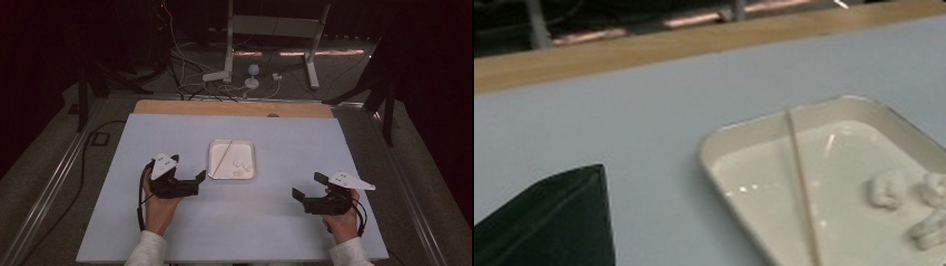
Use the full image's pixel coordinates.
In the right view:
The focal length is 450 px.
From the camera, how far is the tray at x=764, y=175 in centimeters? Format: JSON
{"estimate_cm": 28.4}
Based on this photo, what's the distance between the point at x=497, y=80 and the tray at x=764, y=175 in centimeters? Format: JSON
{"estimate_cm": 25.1}
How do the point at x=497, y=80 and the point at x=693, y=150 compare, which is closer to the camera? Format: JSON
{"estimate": "point at x=693, y=150"}
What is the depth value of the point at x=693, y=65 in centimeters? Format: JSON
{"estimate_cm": 40.3}
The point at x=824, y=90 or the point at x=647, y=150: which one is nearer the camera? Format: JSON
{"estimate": "point at x=647, y=150"}
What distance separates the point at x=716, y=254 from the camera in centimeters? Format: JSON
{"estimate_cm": 23.6}
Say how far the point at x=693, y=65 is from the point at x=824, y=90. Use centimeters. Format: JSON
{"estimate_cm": 11.5}
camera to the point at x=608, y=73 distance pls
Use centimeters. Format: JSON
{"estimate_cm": 38.7}
